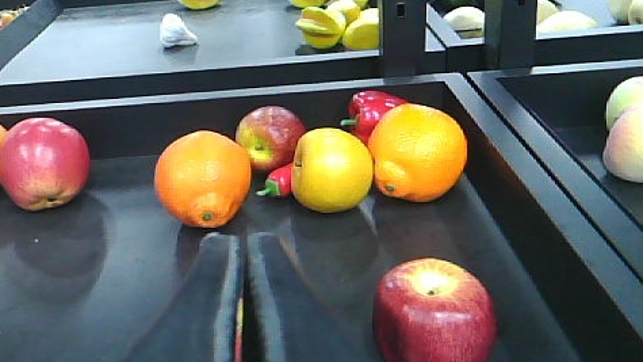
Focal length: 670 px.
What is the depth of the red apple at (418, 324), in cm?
42.8
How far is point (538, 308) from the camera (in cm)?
52.3
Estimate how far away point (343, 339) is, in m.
0.085
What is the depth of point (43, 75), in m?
1.168
